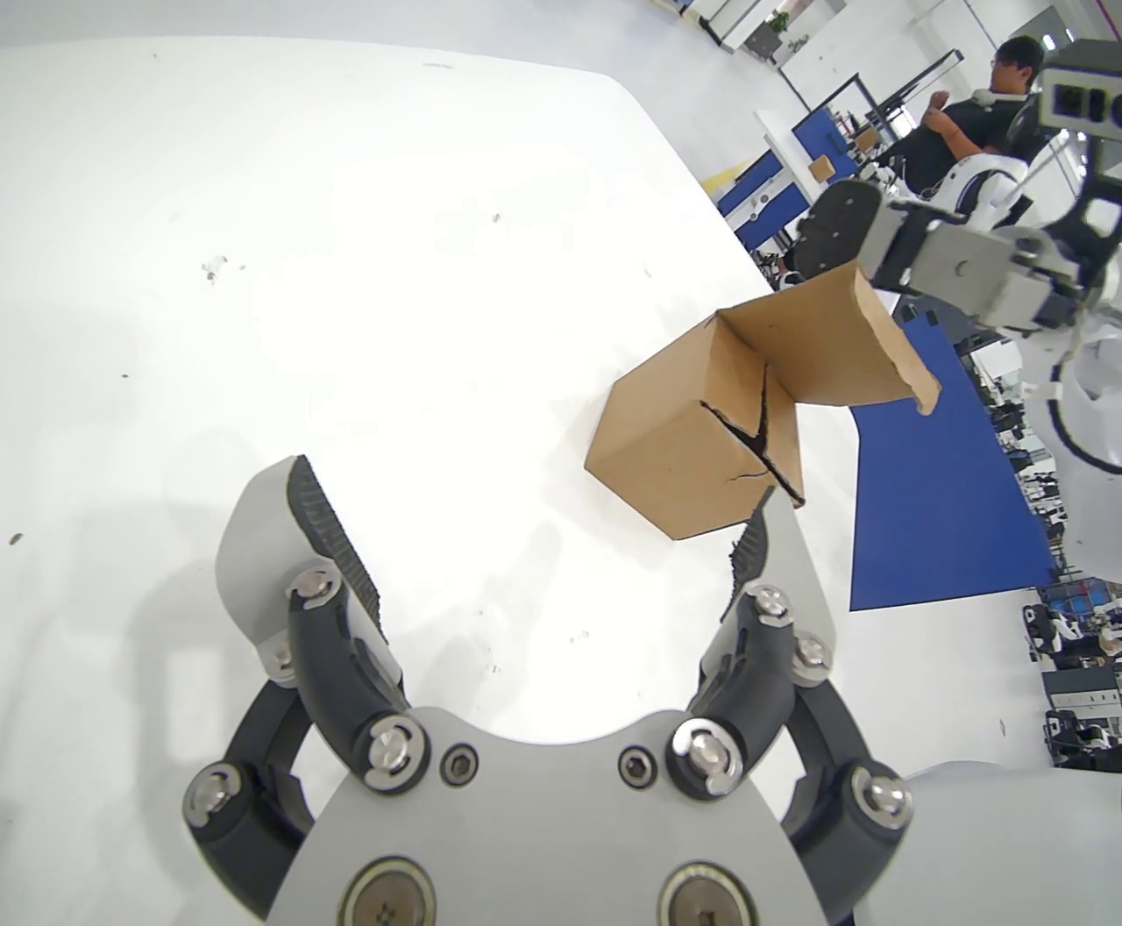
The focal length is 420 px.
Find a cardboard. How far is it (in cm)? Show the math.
Pixel: (699, 429)
Edges: (624, 500), (890, 317)
Span in pixels = sqrt((890 - 624)^2 + (500 - 317)^2) = 323 px
Real span: about 15.6 cm
Depth = focal length * real span / span in pixels = 420 * 15.6 / 323 = 20.3 cm
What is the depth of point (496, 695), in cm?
16.6
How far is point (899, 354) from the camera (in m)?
0.19
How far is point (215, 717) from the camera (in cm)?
11.5
